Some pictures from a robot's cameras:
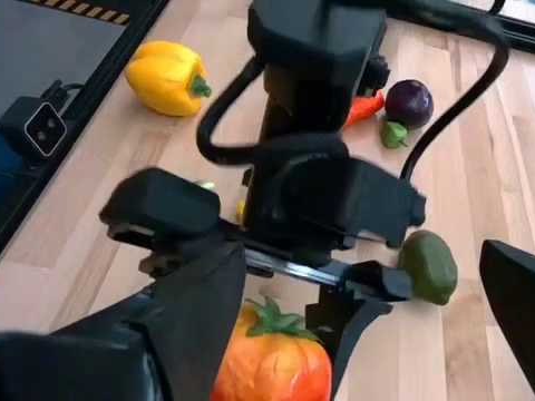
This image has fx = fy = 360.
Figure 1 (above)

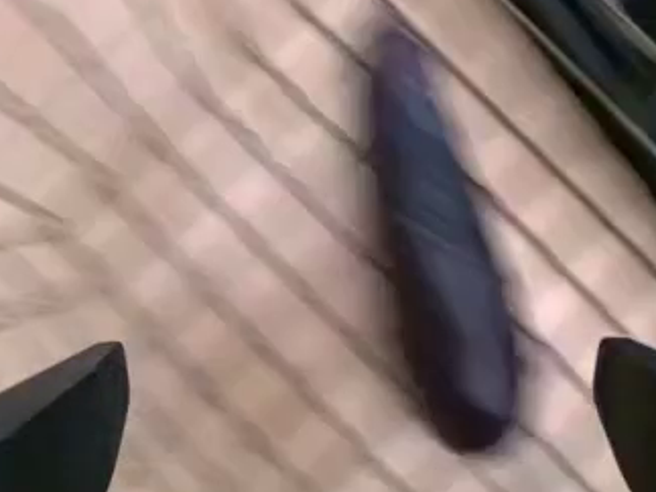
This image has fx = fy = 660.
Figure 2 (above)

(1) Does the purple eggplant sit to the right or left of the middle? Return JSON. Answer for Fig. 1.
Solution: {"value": "right"}
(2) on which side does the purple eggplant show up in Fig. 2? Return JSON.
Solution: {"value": "right"}
